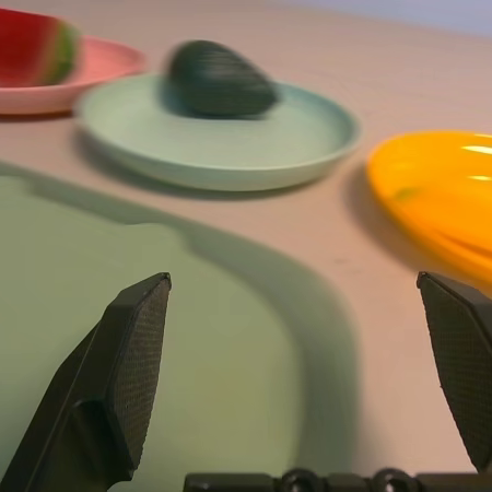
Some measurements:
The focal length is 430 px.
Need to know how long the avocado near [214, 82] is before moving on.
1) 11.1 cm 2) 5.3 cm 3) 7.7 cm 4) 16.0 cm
3
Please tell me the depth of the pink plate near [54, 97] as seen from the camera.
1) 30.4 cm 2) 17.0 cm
1
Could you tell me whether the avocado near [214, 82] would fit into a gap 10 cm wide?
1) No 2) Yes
2
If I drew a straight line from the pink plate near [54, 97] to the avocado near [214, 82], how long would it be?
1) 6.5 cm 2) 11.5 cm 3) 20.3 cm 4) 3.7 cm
2
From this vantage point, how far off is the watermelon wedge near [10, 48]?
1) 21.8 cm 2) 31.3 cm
2
